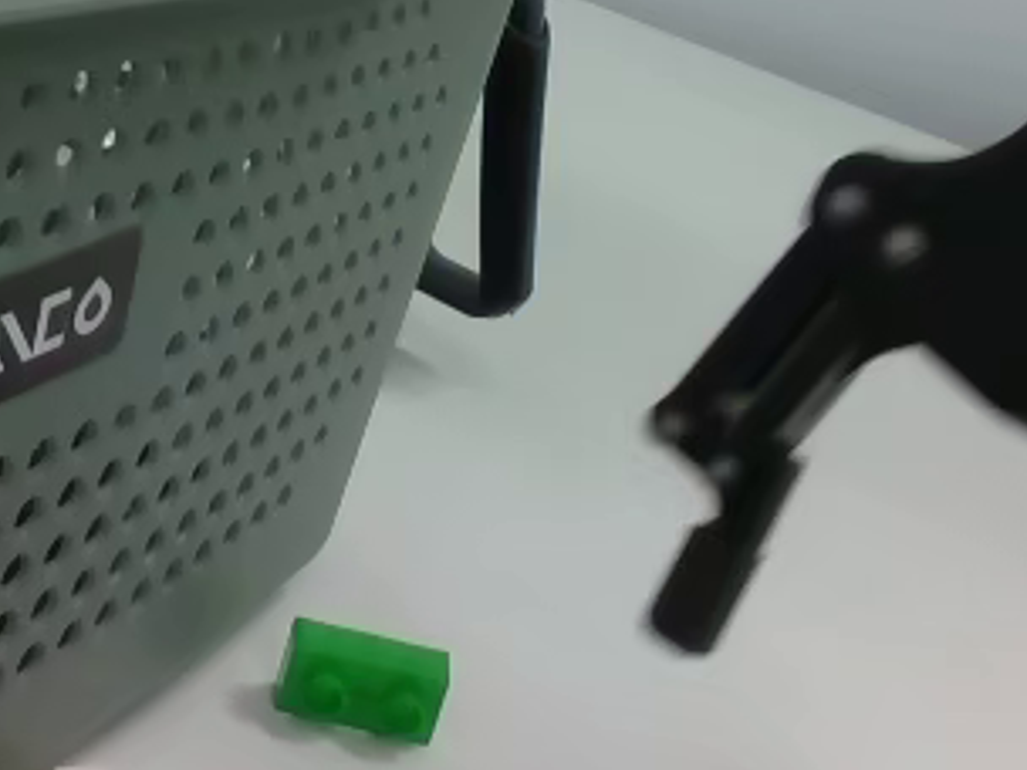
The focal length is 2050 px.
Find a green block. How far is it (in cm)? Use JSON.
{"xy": [346, 677], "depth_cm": 39.6}
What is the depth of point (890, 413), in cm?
61.6
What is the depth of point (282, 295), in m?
0.359
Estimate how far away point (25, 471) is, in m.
0.305
